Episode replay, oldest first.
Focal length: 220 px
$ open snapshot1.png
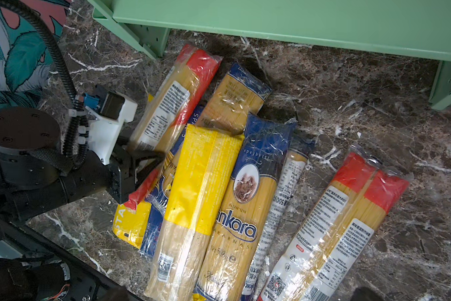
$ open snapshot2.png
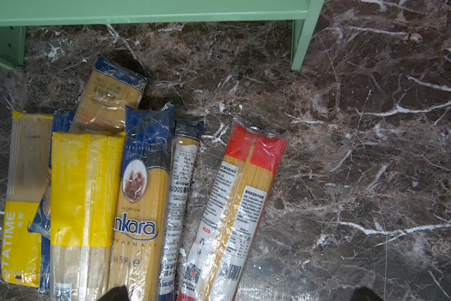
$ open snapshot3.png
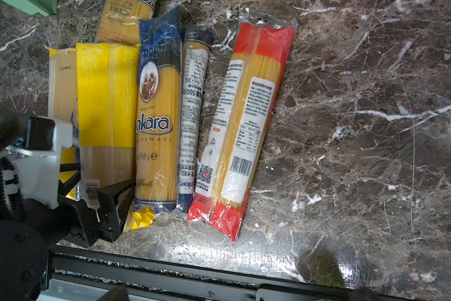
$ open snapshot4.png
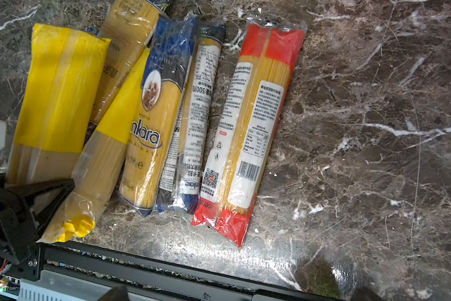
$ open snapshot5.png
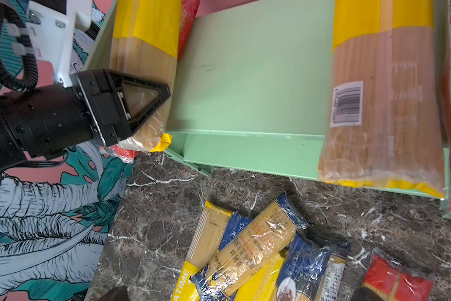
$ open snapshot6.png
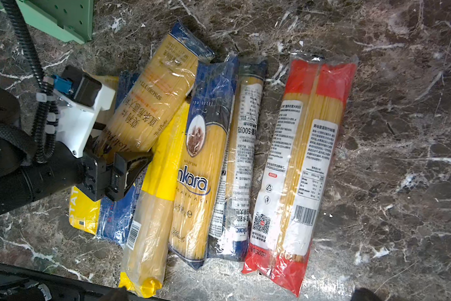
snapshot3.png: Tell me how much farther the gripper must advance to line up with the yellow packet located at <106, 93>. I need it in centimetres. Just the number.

28.2

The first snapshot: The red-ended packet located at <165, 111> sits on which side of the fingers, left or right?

left

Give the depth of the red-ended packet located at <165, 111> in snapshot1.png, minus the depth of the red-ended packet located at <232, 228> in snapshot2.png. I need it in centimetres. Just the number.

7.1

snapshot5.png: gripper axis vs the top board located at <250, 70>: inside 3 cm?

No

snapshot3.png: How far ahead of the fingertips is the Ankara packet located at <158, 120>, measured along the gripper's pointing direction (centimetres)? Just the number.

25.3

